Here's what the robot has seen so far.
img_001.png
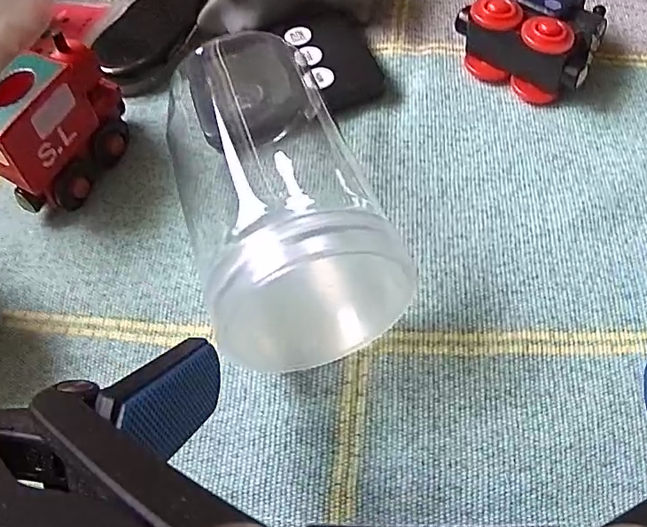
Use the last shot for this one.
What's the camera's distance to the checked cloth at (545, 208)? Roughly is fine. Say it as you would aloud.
two hundred six millimetres
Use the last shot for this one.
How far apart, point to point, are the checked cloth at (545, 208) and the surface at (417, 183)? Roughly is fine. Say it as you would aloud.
forty-three millimetres
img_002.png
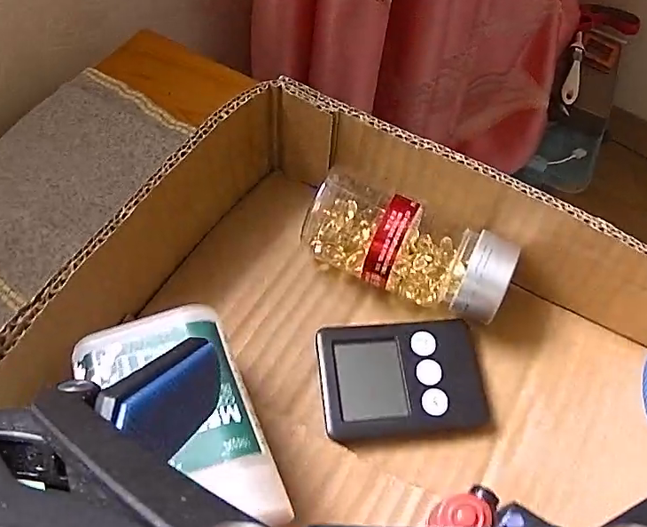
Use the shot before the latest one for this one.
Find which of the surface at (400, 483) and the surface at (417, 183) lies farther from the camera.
the surface at (417, 183)
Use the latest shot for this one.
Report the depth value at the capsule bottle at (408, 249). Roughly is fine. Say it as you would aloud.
two hundred eighty-four millimetres
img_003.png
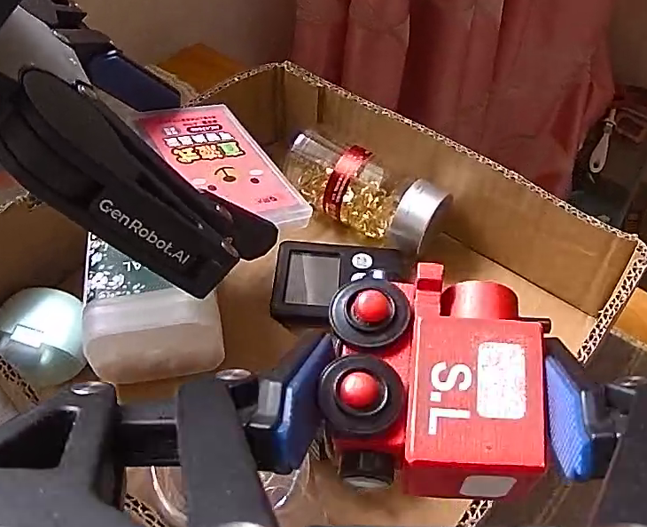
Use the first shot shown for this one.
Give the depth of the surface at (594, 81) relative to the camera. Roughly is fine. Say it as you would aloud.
two hundred thirty-five millimetres
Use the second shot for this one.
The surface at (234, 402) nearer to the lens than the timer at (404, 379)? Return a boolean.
true
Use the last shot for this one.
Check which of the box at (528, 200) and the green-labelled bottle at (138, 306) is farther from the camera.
the box
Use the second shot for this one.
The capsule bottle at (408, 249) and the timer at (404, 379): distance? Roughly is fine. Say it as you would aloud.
fifty-six millimetres
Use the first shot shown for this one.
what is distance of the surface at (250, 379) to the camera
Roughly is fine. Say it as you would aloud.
one hundred eighty-six millimetres
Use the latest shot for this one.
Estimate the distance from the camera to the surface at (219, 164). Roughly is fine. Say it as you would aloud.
two hundred eighty-eight millimetres
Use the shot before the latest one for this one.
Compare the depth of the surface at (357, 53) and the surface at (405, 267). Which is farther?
the surface at (357, 53)
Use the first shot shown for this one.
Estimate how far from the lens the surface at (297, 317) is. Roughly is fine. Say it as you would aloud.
one hundred sixty-two millimetres
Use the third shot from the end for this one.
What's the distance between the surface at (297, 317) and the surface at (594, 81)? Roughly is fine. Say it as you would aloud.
one hundred fifty-seven millimetres
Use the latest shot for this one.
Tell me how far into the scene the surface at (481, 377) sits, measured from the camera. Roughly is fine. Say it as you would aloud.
one hundred twenty-one millimetres
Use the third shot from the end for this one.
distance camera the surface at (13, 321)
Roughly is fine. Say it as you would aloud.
two hundred five millimetres
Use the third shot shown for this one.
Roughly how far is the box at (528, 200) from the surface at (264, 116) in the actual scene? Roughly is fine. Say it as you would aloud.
one hundred seventy-nine millimetres
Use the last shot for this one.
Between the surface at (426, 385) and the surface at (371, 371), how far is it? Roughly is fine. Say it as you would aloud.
ten millimetres
